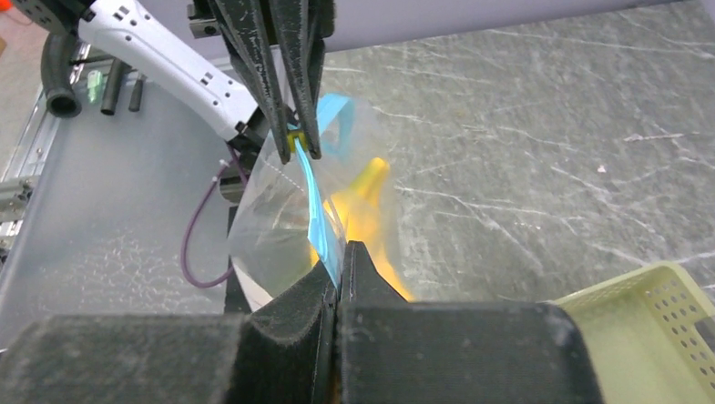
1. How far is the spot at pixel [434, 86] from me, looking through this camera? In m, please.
Maybe 0.68 m.
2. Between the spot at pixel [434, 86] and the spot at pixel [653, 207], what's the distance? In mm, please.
Straight line: 373 mm.
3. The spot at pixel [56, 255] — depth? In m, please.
Depth: 0.64 m.
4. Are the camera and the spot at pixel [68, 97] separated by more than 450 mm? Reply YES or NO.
YES
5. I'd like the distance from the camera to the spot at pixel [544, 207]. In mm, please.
About 550 mm from the camera.
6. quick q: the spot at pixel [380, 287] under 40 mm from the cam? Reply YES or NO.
NO
